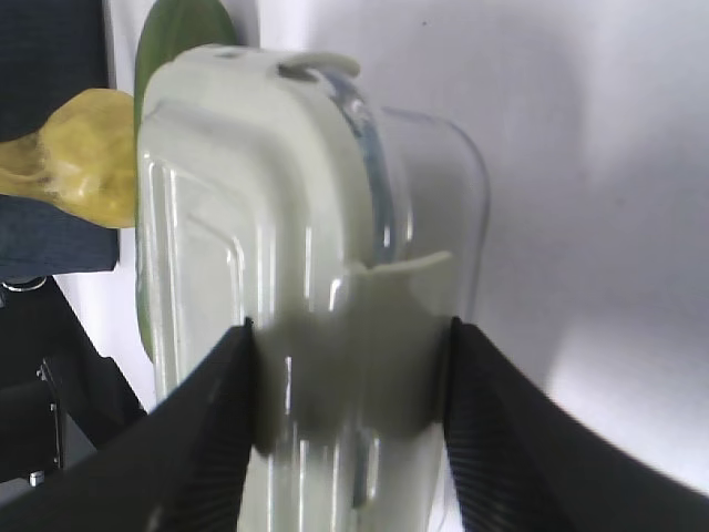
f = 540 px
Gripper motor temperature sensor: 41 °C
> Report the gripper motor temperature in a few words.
41 °C
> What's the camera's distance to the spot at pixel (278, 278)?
0.103 metres
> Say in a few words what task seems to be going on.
Grasping a pale plastic container
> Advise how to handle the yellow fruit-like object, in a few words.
Grip it gently to avoid bruising.
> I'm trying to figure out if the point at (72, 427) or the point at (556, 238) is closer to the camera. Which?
The point at (556, 238)
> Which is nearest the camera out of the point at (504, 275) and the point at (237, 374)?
The point at (237, 374)
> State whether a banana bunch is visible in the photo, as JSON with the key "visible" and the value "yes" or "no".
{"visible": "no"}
